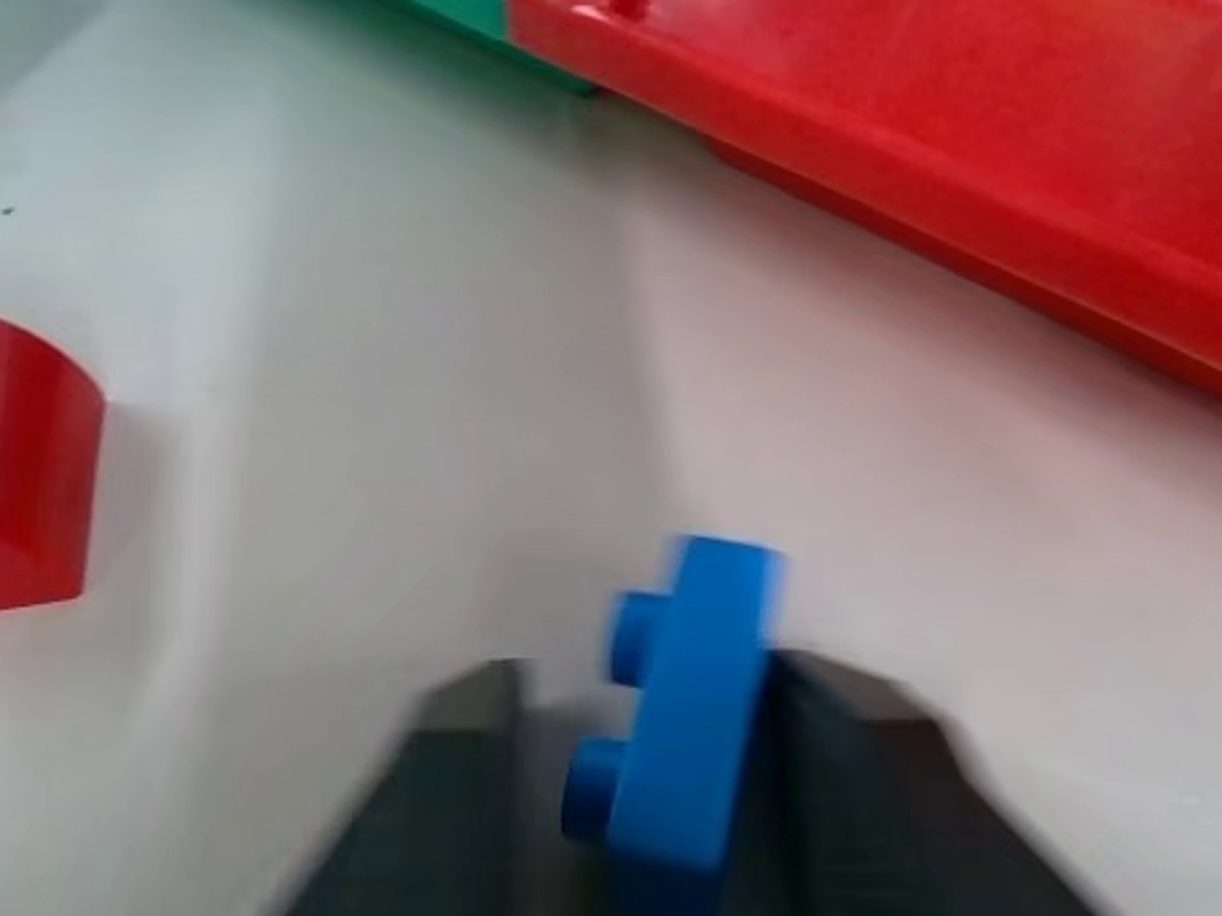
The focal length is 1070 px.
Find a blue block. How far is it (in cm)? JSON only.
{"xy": [648, 796], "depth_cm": 8.1}
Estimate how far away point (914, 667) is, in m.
0.109
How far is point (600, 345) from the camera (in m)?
0.135
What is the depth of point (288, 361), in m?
0.138
